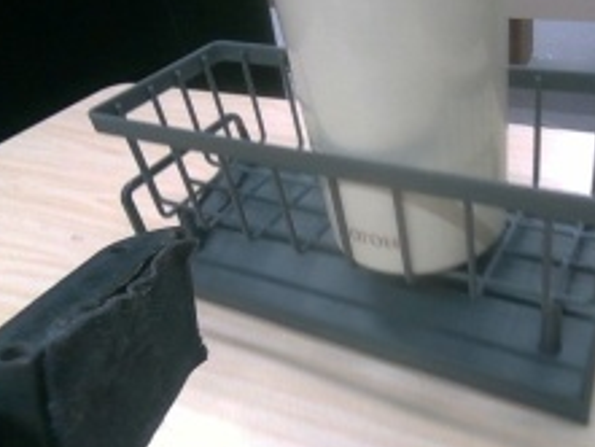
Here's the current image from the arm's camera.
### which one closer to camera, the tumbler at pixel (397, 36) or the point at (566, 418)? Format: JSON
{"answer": "tumbler at pixel (397, 36)"}

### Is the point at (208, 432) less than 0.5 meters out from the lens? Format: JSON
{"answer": true}

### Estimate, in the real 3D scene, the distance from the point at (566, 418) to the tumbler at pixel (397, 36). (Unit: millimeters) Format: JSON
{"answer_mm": 160}

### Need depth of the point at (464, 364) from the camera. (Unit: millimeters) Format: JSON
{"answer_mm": 235}

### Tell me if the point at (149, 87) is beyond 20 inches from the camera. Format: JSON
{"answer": false}

